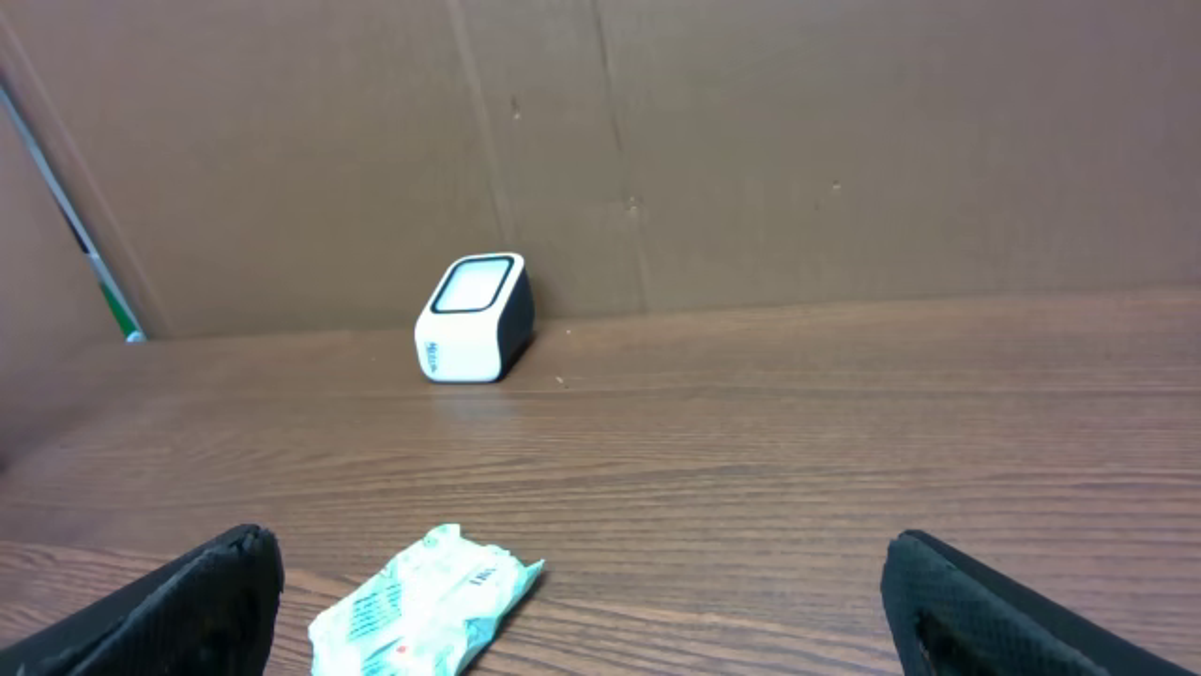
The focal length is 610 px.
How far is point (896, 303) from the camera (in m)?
0.575
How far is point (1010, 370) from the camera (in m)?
0.442
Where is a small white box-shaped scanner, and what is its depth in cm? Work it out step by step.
Pixel: (473, 331)
Opposite edges: (419, 318), (533, 318)
Size in the image = 533 - 419 = 114 px
True size: about 11.3 cm
Distance = focal length * true size / size in the image = 610 * 11.3 / 114 = 60.5 cm
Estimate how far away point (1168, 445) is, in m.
0.348
